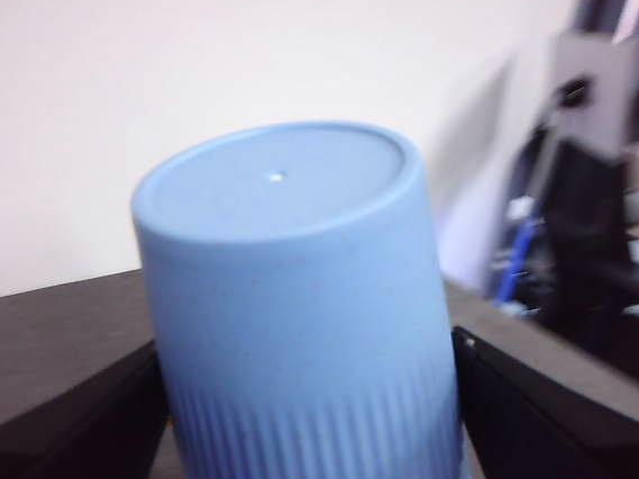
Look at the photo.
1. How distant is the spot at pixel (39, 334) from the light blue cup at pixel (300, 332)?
approximately 0.639 m
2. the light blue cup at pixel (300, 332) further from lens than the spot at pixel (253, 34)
no
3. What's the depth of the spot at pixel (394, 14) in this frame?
approximately 0.848 m
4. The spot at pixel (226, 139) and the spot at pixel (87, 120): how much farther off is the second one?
approximately 0.514 m
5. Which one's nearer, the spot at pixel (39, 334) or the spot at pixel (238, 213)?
the spot at pixel (238, 213)
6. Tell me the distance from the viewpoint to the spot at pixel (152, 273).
approximately 0.091 m
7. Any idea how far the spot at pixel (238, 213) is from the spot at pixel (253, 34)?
approximately 0.690 m
